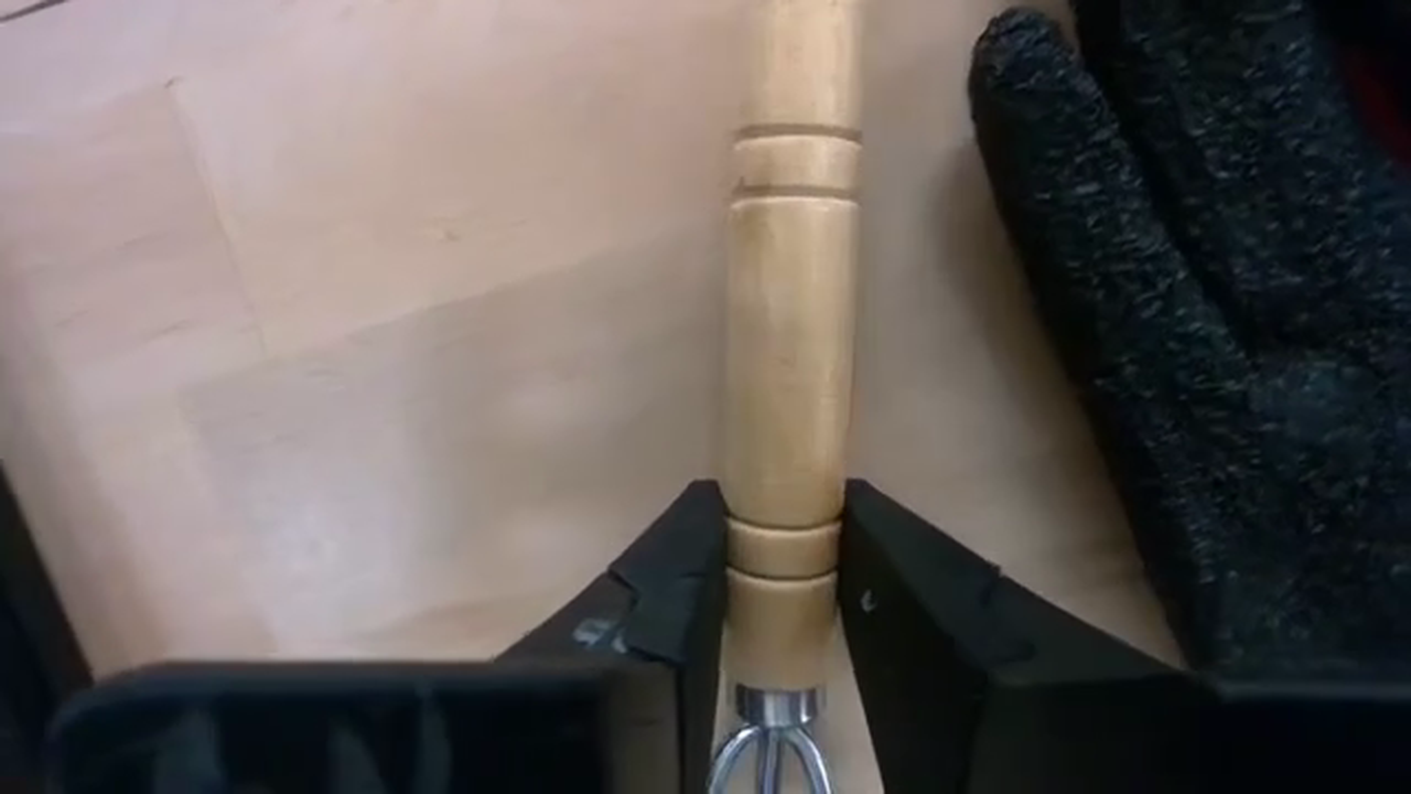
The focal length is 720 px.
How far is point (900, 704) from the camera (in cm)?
7.3
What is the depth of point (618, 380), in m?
0.110
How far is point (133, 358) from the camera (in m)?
0.115
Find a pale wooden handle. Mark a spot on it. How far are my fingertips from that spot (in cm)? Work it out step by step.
Where the fingertips would meet: pixel (777, 527), depth ≈ 11.0 cm
Pale wooden handle: pixel (790, 276), depth ≈ 8.8 cm
Forward = object depth − fingertip depth = 8.8 − 11.0 = -2.2 cm
Right of the fingertips ≈ 0.0 cm
Down from the fingertips ≈ -3.5 cm
Distance = √(forward² + right² + down²) = √((-2.2)² + 0.0² + (-3.5)²) = 4.1 cm
